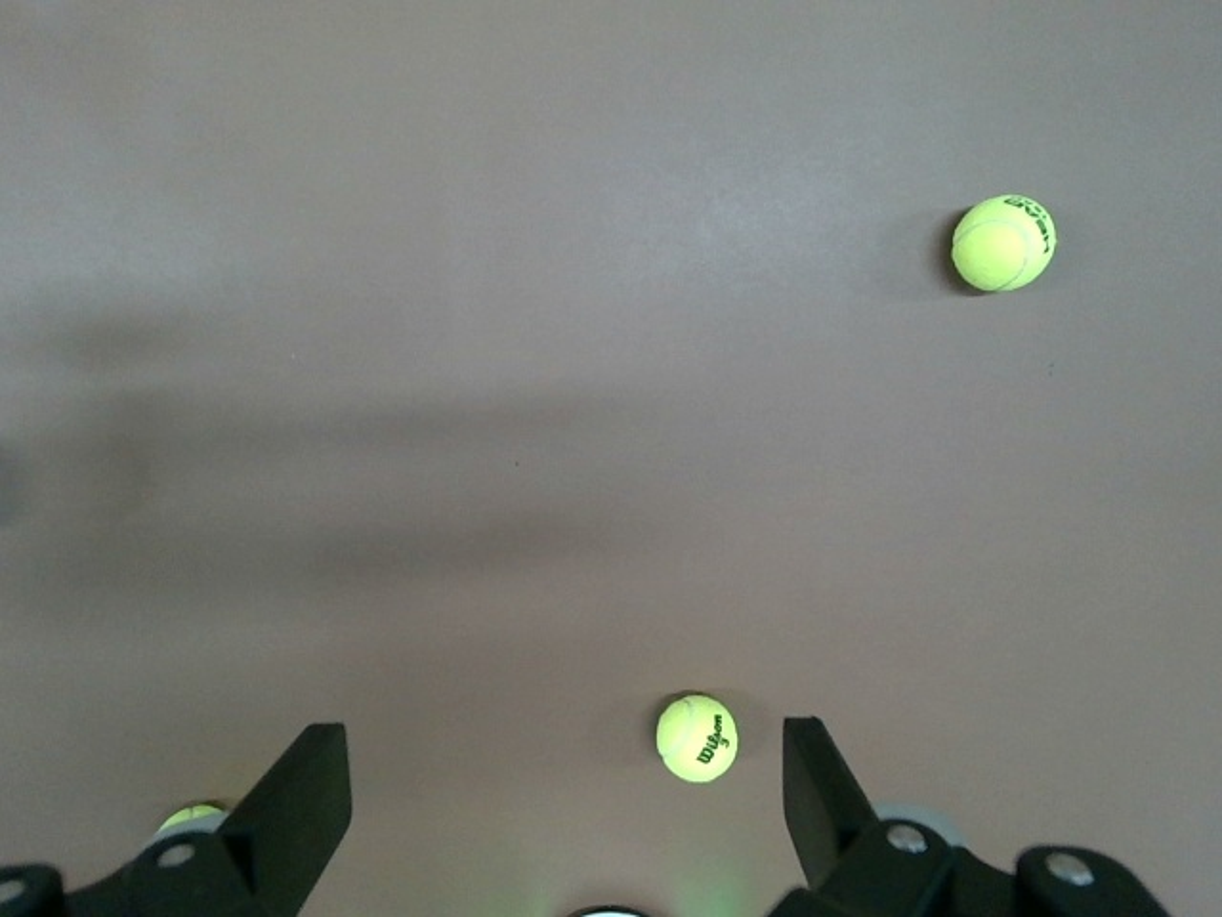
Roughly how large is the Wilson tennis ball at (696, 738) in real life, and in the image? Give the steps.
Actual span ≈ 6.9 cm
Edges: (696, 694), (696, 782)
Apparent span = 782 - 694 = 88 px
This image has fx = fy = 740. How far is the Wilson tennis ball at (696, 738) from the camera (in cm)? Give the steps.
Distance from the camera = focal length * actual span / apparent span = 740 * 6.9 / 88 = 58.0 cm
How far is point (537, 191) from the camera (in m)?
0.56
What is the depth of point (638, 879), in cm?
68.7
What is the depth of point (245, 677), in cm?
65.4
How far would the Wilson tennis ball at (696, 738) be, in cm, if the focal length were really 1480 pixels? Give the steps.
Distance from the camera = focal length * actual span / apparent span = 1480 * 6.9 / 88 = 116.0 cm
